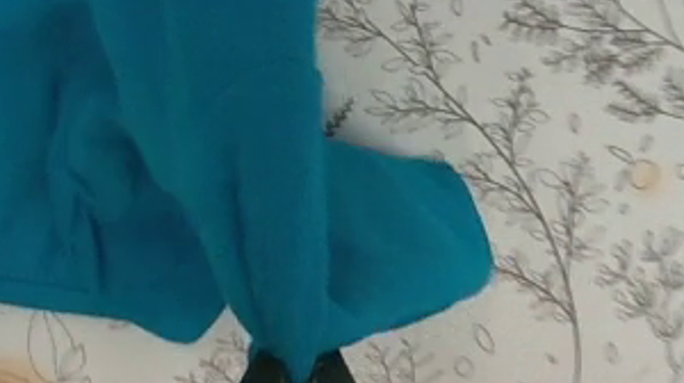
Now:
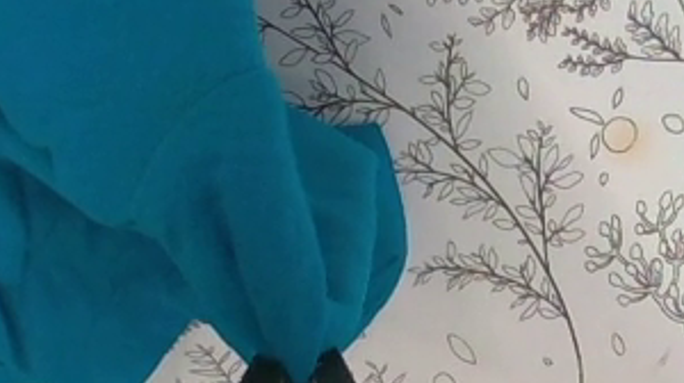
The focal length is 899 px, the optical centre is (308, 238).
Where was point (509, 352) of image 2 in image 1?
[522, 346]
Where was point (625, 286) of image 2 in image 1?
[625, 302]
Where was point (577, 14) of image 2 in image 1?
[627, 70]
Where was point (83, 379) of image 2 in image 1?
[154, 316]
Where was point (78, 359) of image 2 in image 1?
[156, 298]
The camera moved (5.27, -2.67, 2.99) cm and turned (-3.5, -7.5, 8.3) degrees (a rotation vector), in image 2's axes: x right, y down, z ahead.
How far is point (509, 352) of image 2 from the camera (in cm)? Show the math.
Match in image 1: (522, 346)
Lens distortion: small
Without the rotation = (522, 346) rotated by (3.5, 7.5, -8.3) degrees = (660, 252)
Shift in x = 660 − 509 = 151 px
Pixels from centre = 660 − 308 = 352 px
Depth = (focal length × move right − pixels from centre × move ahead) / shift = (899 × 5.27 − 352 × 2.99) / 151 = (4737.73 − 1052.48) / 151 = 3685.25 / 151 = 24.4 cm
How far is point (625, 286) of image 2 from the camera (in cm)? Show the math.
Match in image 1: (625, 302)
Lens distortion: small
Without the rotation = (625, 302) rotated by (3.5, 7.5, -8.3) degrees = (766, 191)
Shift in x = 766 − 625 = 141 px
Pixels from centre = 766 − 308 = 458 px
Depth = (focal length × move right − pixels from centre × move ahead) / shift = (899 × 5.27 − 458 × 2.99) / 141 = (4737.73 − 1369.42) / 141 = 3368.31 / 141 = 23.9 cm
